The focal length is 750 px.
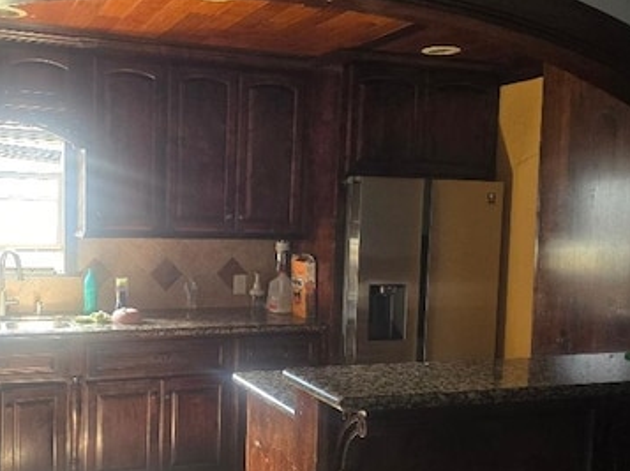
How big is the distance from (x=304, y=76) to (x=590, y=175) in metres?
1.91

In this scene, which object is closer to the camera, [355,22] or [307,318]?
[355,22]

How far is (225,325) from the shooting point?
391 cm

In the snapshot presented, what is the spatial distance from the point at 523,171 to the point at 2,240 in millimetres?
3000

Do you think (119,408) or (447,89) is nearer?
(119,408)

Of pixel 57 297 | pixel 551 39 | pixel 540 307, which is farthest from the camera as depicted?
pixel 57 297

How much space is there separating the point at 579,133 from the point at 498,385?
53.2 inches

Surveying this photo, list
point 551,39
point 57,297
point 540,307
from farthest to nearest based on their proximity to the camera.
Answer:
point 57,297, point 540,307, point 551,39

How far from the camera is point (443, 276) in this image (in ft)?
14.3

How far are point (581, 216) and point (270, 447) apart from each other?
154cm

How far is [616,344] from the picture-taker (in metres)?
3.00

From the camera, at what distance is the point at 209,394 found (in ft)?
12.8

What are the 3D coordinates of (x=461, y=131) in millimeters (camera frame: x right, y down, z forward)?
(838, -600, 4577)

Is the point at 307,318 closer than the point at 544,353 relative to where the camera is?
No

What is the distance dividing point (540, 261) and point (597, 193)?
0.37 m

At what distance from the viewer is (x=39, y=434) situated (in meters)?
3.50

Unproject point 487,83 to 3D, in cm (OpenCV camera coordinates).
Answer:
(100, -88, 464)

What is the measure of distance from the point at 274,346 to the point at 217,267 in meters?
0.75

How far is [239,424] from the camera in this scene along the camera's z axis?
4.00 meters

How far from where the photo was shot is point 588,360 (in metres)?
2.64

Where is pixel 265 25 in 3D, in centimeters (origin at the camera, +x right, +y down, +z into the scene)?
(-25, -101, 371)

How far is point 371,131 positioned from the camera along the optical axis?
4.32m

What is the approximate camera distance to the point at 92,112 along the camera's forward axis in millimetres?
3919
